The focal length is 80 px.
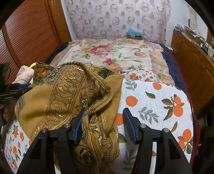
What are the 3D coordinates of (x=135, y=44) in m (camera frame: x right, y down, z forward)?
(0.383, -0.542, 0.861)

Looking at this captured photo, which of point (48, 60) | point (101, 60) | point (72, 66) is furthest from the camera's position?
point (48, 60)

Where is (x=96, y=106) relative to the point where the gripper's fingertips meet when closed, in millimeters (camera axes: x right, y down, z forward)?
(-12, -12, -17)

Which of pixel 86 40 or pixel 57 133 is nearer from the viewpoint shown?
pixel 57 133

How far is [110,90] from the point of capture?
0.412 ft

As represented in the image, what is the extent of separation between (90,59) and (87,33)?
141.9cm

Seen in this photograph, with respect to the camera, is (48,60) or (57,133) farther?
(48,60)

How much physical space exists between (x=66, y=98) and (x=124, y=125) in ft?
0.34

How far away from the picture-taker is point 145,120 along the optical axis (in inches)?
4.28

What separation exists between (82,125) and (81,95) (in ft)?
0.18

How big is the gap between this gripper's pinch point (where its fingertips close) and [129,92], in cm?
5.5

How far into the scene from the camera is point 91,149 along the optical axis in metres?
0.07

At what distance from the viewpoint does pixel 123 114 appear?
4.50 inches

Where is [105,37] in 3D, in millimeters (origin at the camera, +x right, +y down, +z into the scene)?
(8, -1198, 1642)

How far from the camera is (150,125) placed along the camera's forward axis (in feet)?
0.34

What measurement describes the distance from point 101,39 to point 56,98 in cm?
122.2

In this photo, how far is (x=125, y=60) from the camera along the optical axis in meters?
0.67

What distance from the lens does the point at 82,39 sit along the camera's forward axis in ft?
3.71

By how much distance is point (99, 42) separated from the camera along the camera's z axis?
1.04 meters

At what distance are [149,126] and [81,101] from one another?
114 millimetres

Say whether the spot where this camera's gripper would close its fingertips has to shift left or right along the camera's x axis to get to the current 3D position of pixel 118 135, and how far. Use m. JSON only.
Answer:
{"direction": "right", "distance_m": 0.019}

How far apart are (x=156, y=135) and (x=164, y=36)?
2000 millimetres

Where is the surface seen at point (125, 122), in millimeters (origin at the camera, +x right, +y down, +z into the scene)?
(28, 45, 101)

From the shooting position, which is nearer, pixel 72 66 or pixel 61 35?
pixel 72 66

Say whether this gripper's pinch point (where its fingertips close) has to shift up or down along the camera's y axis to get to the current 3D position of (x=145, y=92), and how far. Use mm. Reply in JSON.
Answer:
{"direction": "up", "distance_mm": 30}

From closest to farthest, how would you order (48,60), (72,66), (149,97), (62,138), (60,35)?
(62,138) → (149,97) → (72,66) → (48,60) → (60,35)

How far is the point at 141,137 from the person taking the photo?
62 millimetres
